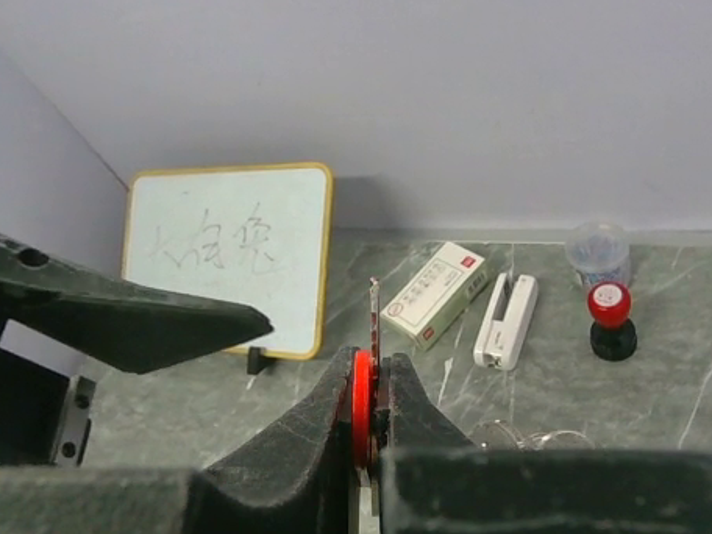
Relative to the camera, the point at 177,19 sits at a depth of 0.64 m.
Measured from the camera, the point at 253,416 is 0.66 m away.
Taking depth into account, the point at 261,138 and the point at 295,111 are 0.08 m apart.
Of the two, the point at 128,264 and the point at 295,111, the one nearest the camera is the point at 295,111.
